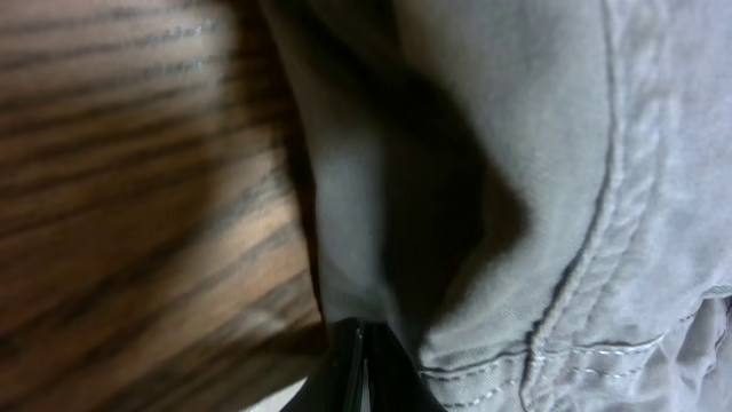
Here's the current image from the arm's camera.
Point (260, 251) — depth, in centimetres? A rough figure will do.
Looks like 8 cm.
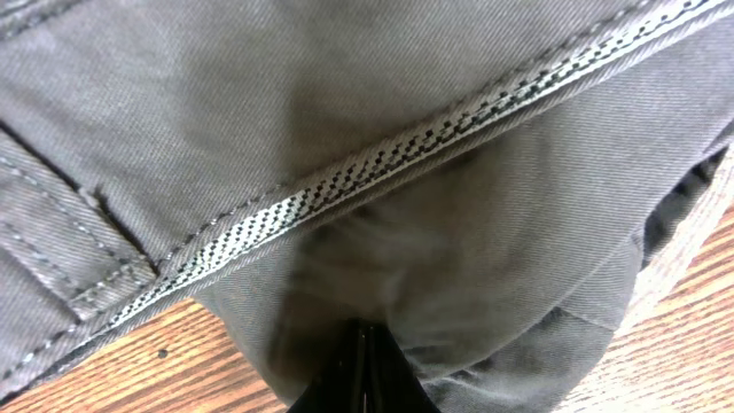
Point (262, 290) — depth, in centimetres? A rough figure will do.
Looks like 9 cm.
